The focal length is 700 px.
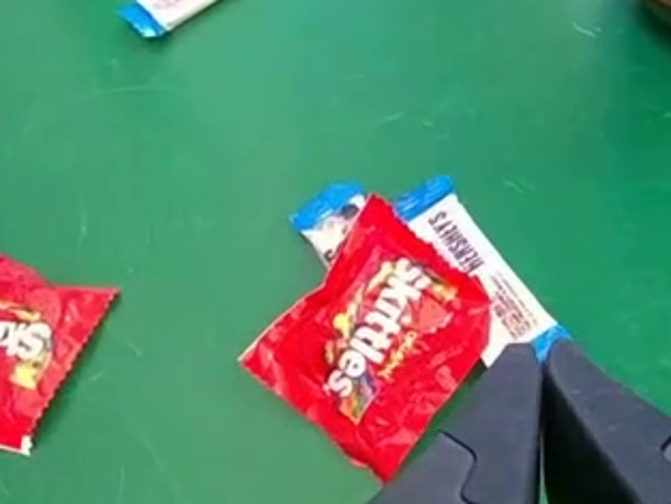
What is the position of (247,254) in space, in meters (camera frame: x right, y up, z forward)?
(-0.035, -0.001, 0.308)

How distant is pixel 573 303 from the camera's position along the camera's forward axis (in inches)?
10.13

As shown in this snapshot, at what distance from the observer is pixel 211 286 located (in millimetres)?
305

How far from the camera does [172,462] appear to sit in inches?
10.69

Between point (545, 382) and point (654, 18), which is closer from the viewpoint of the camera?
point (545, 382)

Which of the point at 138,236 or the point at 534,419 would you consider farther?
the point at 138,236

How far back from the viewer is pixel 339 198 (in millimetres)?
304

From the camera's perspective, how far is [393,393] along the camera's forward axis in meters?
0.246

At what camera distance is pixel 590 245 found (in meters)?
0.267

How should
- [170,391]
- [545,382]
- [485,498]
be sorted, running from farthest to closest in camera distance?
[170,391]
[545,382]
[485,498]

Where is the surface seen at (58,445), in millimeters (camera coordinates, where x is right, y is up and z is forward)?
(-102, -73, 288)

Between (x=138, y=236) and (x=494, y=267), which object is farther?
(x=138, y=236)

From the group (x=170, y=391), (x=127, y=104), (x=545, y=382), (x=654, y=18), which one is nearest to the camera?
(x=545, y=382)

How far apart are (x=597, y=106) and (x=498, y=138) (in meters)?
0.048

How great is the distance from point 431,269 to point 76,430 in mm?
150

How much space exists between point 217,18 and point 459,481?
0.361 meters

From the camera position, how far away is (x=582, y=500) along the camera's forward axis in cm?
7.5

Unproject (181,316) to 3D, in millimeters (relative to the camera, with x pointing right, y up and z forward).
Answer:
(-60, -26, 302)

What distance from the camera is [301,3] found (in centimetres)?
37.7

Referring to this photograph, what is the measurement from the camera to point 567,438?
3.16 inches

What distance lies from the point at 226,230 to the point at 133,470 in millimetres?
103

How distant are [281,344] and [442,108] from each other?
0.133 meters

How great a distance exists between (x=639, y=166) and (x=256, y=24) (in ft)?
0.693
